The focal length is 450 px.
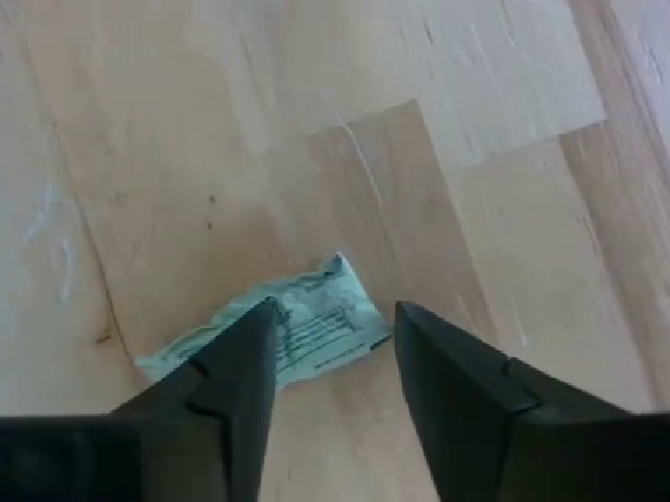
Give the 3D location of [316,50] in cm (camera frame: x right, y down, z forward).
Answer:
(-0.5, -4.9, 11.2)

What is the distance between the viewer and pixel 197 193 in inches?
4.36

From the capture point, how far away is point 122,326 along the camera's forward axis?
110mm

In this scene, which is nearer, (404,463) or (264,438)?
(264,438)

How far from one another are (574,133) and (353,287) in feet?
0.218

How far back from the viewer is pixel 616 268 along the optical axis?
11.7 centimetres

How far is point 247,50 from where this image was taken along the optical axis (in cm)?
11.1

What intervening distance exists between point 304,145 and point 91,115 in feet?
0.176

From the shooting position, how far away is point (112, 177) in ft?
0.359

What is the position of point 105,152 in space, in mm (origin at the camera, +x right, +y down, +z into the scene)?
(-57, -24, 109)

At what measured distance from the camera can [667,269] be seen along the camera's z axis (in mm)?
118

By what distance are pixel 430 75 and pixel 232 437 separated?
94 millimetres

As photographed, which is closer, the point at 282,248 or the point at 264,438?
the point at 264,438

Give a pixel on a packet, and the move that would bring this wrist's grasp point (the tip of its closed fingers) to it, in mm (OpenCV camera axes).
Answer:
(325, 324), offset (-5, 0, 1)

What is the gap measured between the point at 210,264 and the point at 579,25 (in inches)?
4.28

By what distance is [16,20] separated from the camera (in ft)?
0.351

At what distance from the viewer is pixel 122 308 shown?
0.361 ft

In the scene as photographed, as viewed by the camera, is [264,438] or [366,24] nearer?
[264,438]
